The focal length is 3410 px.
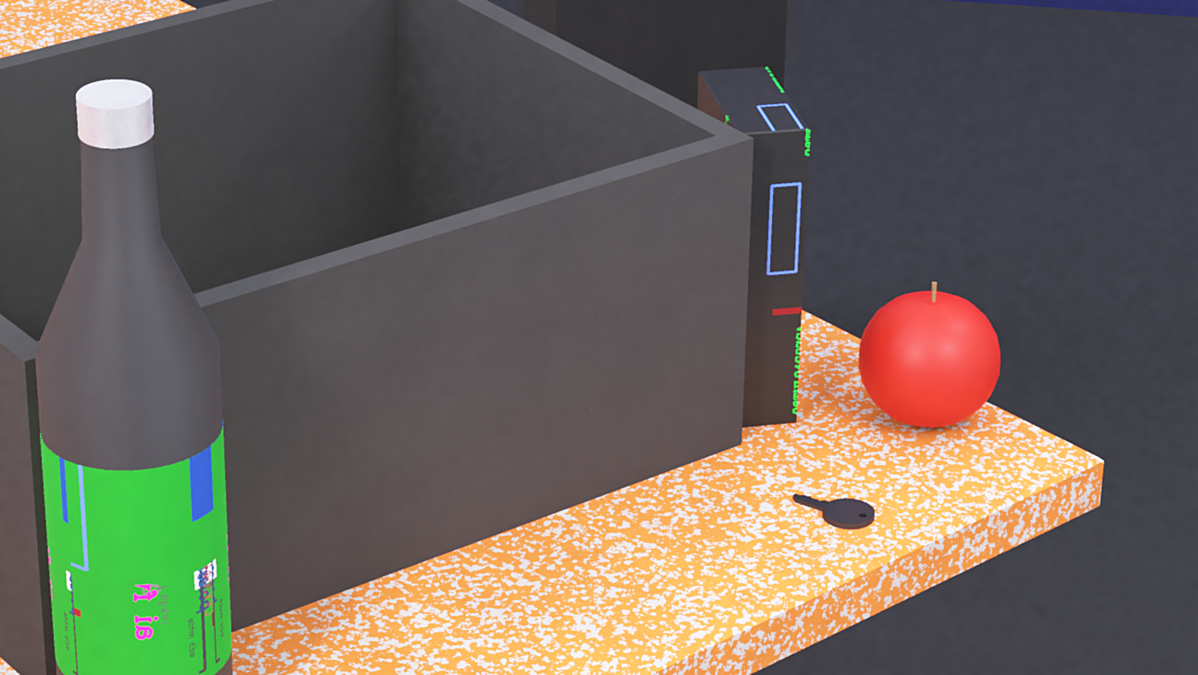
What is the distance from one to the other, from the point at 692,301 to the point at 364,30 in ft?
0.955

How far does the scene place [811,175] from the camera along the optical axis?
3855 mm

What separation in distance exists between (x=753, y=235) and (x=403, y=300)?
222 millimetres

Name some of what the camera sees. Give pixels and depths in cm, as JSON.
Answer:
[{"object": "key", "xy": [840, 511], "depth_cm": 167.0}]

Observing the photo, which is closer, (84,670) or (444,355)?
(84,670)

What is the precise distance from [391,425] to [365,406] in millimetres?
20

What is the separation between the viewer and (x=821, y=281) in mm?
3613

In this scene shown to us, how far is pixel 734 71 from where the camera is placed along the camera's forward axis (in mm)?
1743

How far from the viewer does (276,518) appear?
155.9cm

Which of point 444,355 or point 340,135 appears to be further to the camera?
point 340,135

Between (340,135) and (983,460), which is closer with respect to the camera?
(983,460)

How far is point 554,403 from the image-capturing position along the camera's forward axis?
5.385 ft

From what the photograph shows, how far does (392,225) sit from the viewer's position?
1918mm

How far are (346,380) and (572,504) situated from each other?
17.0 centimetres

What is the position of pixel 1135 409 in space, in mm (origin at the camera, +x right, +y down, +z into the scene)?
(531, 71, 3370)

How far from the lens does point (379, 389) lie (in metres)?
1.568

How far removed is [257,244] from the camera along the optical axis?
1.864m

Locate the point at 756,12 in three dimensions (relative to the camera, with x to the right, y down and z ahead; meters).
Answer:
(0.152, -0.313, 3.291)
